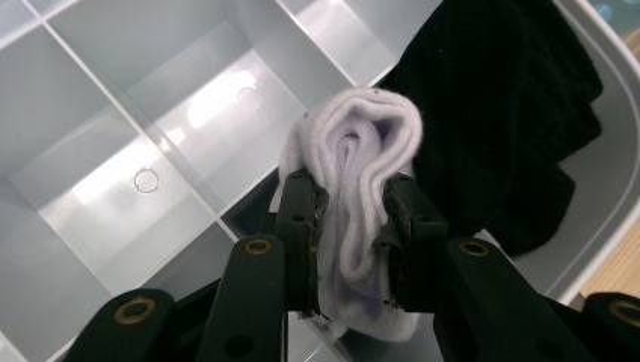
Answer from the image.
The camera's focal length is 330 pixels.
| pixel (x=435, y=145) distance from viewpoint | 104 millimetres. |
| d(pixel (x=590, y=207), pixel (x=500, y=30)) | 62 millimetres. |
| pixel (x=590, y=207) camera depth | 101 millimetres. |
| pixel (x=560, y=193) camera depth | 94 millimetres. |
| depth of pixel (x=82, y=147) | 145 millimetres. |
